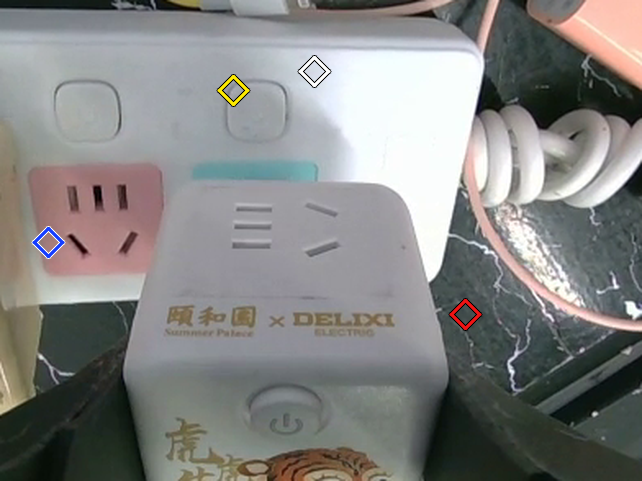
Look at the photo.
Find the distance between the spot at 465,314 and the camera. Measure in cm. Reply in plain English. Relative to the camera, the spot at 465,314 sits at a depth of 26.0 cm.
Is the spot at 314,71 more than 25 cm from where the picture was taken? Nope.
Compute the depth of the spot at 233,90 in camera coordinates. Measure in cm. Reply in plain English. From where the picture was taken, the spot at 233,90 is about 16.0 cm away.
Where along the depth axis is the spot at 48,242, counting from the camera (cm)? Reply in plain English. The range from the camera to the spot at 48,242 is 17.1 cm.
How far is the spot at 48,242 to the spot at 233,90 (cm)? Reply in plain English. The direct distance between the spot at 48,242 and the spot at 233,90 works out to 6.6 cm.
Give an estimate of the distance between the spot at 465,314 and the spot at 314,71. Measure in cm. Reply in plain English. The vector from the spot at 465,314 to the spot at 314,71 has a length of 13.6 cm.
